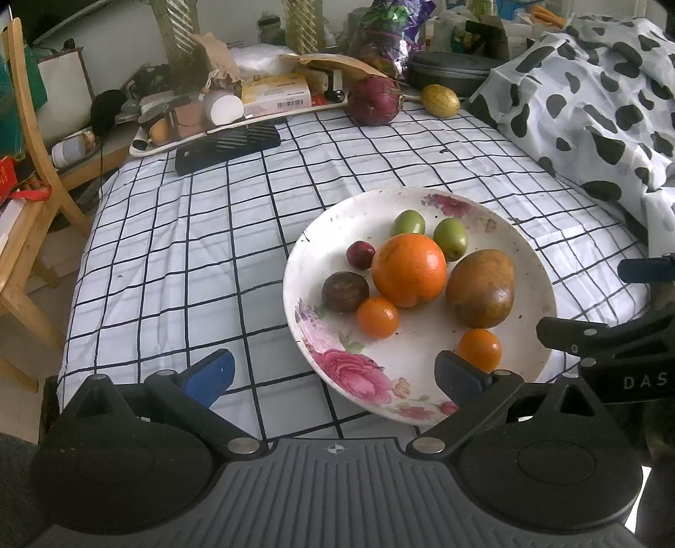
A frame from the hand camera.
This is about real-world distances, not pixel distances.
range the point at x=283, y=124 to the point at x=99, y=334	14.7 inches
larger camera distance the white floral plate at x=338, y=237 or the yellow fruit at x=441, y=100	the yellow fruit
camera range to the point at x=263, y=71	18.0 inches
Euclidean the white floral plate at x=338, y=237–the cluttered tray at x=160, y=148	13.1 inches
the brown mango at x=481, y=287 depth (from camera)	7.5 inches
